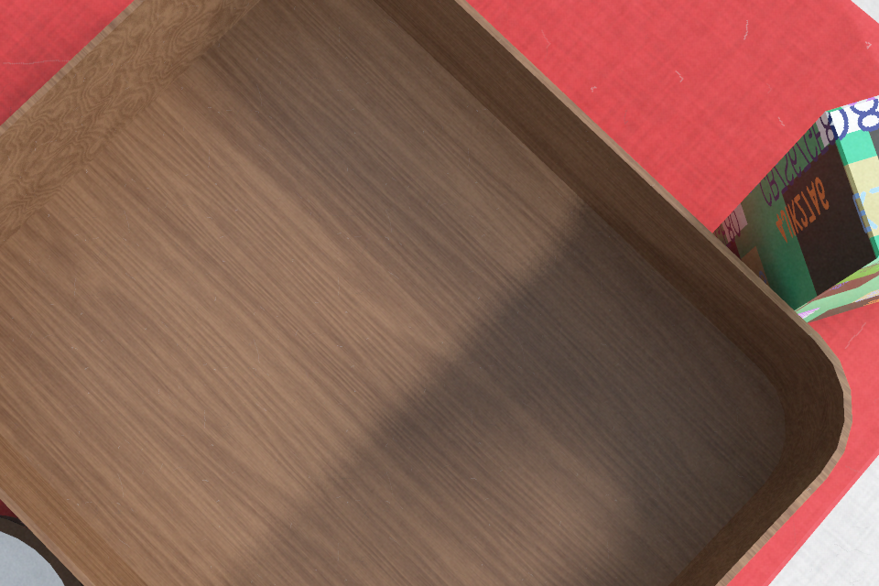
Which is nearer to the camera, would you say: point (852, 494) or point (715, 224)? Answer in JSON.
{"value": "point (715, 224)"}
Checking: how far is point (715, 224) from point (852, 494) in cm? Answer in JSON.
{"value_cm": 67.1}
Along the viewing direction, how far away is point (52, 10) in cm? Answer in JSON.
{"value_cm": 57.6}
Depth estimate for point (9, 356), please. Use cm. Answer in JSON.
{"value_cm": 55.3}
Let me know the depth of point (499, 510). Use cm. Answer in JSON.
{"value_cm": 54.6}
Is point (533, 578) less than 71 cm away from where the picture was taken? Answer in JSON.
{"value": true}
